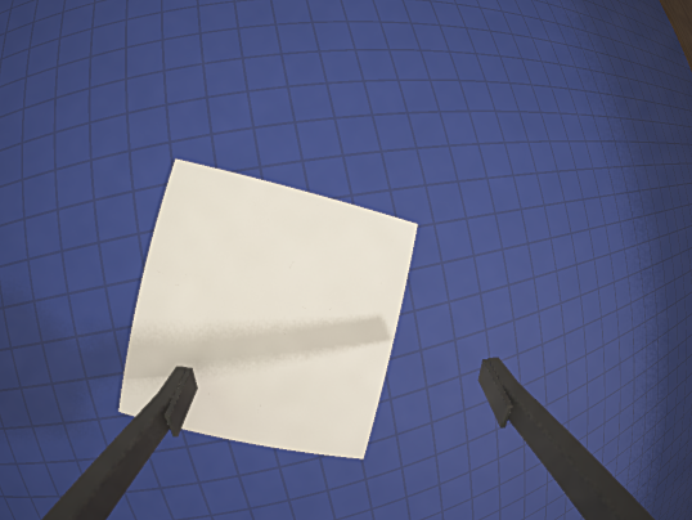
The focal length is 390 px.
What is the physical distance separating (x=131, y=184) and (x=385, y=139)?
11.1 centimetres

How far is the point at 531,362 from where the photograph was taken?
184mm

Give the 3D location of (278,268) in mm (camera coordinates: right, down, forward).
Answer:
(-26, 3, 151)

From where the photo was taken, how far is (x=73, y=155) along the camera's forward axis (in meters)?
0.133

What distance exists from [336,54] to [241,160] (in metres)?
0.069

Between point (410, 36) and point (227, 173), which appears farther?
point (410, 36)

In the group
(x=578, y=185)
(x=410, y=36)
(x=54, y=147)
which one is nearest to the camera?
(x=54, y=147)

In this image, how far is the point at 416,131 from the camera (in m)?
0.173

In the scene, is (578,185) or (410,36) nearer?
(410,36)

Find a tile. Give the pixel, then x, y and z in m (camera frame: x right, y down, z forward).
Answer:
[269, 310], at (-0.030, 0.020, 0.149)

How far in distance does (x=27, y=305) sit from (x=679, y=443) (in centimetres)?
47.1

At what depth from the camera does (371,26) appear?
17.2 cm

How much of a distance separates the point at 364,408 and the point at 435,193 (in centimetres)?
10.0

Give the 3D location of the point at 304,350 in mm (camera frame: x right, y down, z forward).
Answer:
(-17, 36, 152)

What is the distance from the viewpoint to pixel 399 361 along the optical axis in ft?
0.539

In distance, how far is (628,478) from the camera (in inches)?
8.20

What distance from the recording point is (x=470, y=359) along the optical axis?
174 millimetres

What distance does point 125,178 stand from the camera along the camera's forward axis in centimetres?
13.9
